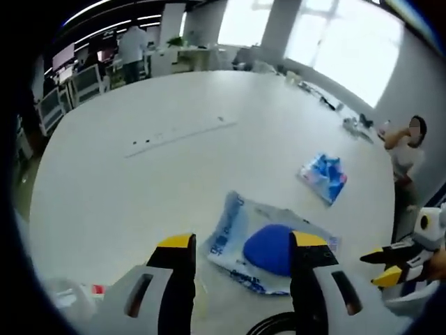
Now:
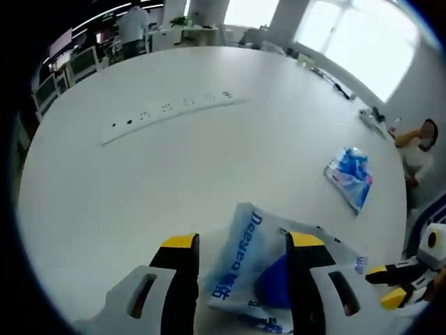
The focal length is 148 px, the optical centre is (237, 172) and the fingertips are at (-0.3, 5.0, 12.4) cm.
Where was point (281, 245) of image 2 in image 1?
[259, 220]
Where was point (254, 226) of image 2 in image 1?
[238, 207]
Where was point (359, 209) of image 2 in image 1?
[331, 201]
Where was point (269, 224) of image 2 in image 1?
[249, 206]
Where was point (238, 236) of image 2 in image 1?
[227, 213]
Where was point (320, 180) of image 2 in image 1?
[294, 180]
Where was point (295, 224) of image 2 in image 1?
[269, 207]
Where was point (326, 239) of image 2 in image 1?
[296, 218]
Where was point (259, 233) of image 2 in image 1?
[243, 212]
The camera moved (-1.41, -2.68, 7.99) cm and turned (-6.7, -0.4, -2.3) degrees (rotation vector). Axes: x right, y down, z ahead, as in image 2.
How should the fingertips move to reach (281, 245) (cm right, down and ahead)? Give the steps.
Same point in image 1: (259, 220)
Lens distortion: too large to triangulate
Depth ≈ 13.3 cm
Right of the camera ≈ 4.4 cm
Down from the camera ≈ 7.4 cm
From the fingertips = (right, down, depth) - fingertips = (4.4, 7.4, 13.3) - (-0.3, 5.0, 12.4) = (4.7, 2.4, 0.9) cm
Between the fingers? no
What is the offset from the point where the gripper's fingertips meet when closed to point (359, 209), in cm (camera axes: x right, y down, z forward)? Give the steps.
Same point in image 1: (331, 201)
Lens distortion: too large to triangulate
Depth ≈ 18.4 cm
Right of the camera ≈ 20.8 cm
Down from the camera ≈ 6.4 cm
From the fingertips = (right, down, depth) - fingertips = (20.8, 6.4, 18.4) - (-0.3, 5.0, 12.4) = (21.1, 1.4, 6.0) cm
Between the fingers? no
